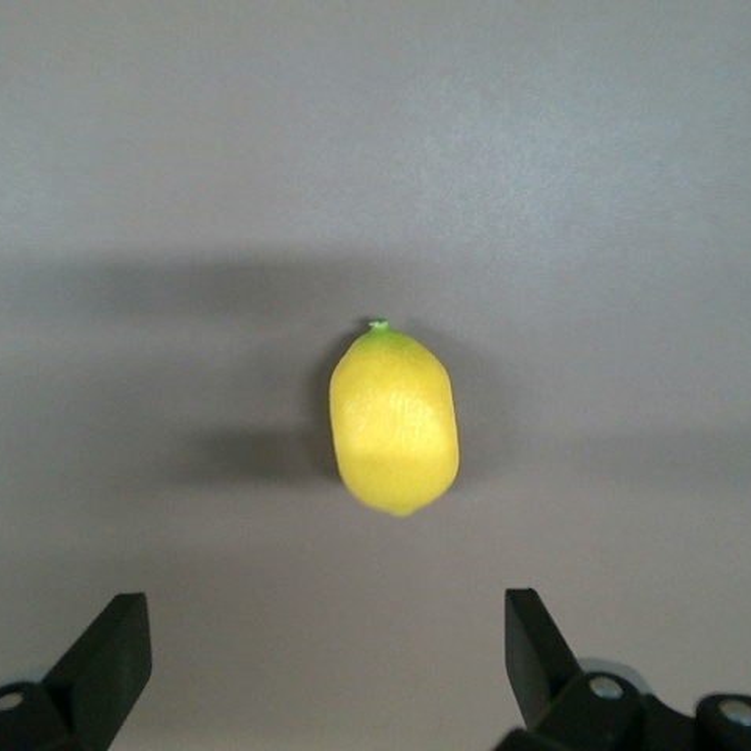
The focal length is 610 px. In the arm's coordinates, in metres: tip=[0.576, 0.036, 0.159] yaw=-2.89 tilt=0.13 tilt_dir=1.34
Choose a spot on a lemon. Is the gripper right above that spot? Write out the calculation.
Lemon: pixel (395, 420)
Where the gripper would land: (355, 458)
Gap right in the picture: about 0.017 m
Gap up in the picture: about 0.018 m
Picture right, in the arm's axes = (cos(yaw), sin(yaw)) = (cos(-2.89), sin(-2.89)) = (-0.969, -0.249)
Picture up, in the arm's axes = (-sin(yaw), cos(yaw)) = (0.249, -0.969)
Move = gap right * picture right + gap up * picture up = 0.017 * (-0.969, -0.249) + 0.018 * (0.249, -0.969) = (-0.012, -0.022) m
Target = tip + move = (0.576, 0.036) + (-0.012, -0.022) = (0.564, 0.014) m
Length of the move = sqrt((-0.012)^2 + (-0.022)^2) = 0.025 m
Lined up (within 0.02 m)? 0.025 >= 0.02, so no
